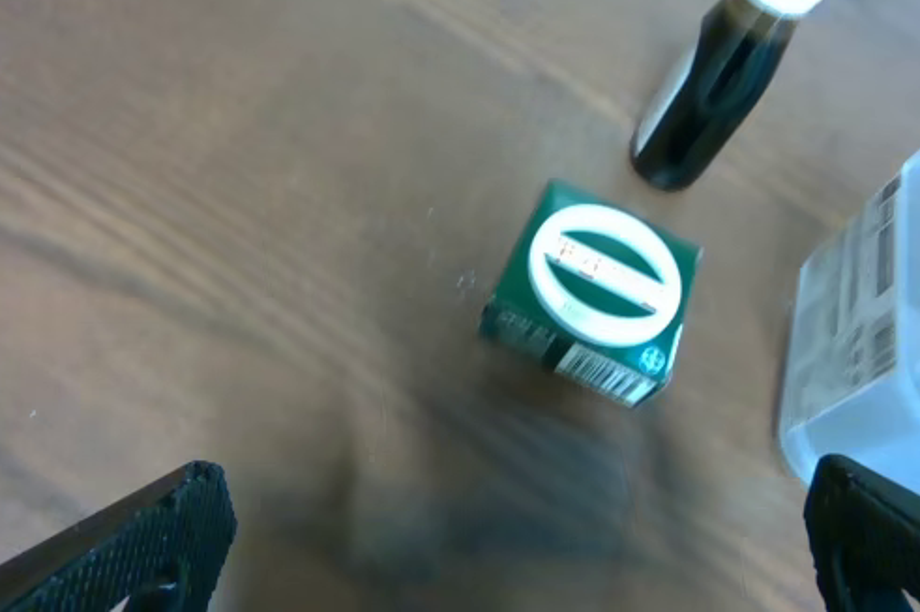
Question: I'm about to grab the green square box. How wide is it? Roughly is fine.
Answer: Measured across, the green square box comes to 6 centimeters.

